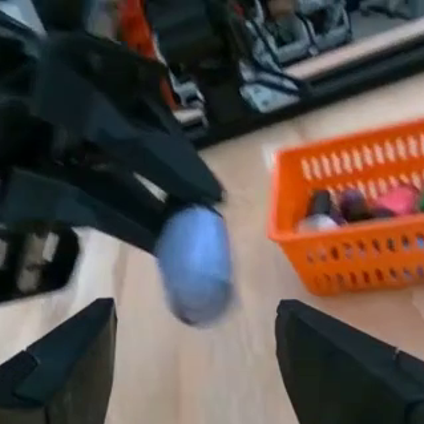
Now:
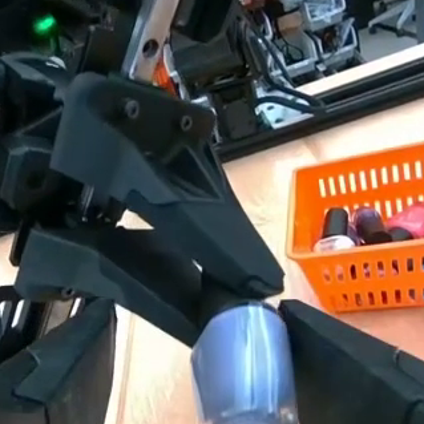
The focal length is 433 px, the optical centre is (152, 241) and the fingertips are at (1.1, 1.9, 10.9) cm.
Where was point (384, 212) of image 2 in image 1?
[369, 193]
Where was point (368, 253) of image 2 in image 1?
[350, 233]
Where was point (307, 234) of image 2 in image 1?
[291, 216]
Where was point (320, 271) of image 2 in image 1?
[304, 253]
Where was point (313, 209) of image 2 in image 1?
[297, 191]
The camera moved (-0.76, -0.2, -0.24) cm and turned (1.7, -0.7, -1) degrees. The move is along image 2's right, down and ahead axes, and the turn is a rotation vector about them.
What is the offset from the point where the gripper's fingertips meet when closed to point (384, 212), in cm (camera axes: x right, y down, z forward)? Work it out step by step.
Match in image 1: (369, 193)
Lens distortion: small
Without the rotation = (369, 193) rotated by (-1.7, 0.7, 1) degrees = (376, 210)
Disparity in x = 376 − 384 = -8 px, too small to triangulate
Depth by eye ≈ 31.4 cm
Right of the camera ≈ 17.0 cm
Down from the camera ≈ -2.1 cm
From the fingertips = (right, down, depth) − fingertips = (17.0, -2.1, 31.4) − (1.1, 1.9, 10.9) = (15.9, -4.0, 20.5) cm
If I closed now, would that point be between the fingertips? no
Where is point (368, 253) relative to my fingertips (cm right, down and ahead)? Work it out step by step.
Match in image 1: (350, 233)
Lens distortion: small
Without the rotation = (350, 233) rotated by (-1.7, 0.7, 1) degrees = (356, 249)
Disparity in x = 356 − 368 = -12 px
Pixels from centre = 356 − 152 = 204 px
Depth = (focal length × move right − pixels from centre × move ahead) ÷ disparity = (433 × (-0.76) − 204 × (-0.24)) ÷ (-12) = (-329.08 − (-48.96)) ÷ (-12) = -280.12 ÷ (-12) = 23.3 cm
Right of the camera = (x − centre x) × depth ÷ focal length = (368 − 152) × 23.3 ÷ 433 = 11.6 cm
Down from the camera = (y − centre y) × depth ÷ focal length = (253 − 241) × 23.3 ÷ 433 = 0.6 cm
From the fingertips = (right, down, depth) − fingertips = (11.6, 0.6, 23.3) − (1.1, 1.9, 10.9) = (10.5, -1.3, 12.4) cm
If I closed now, would that point be between the fingertips? no
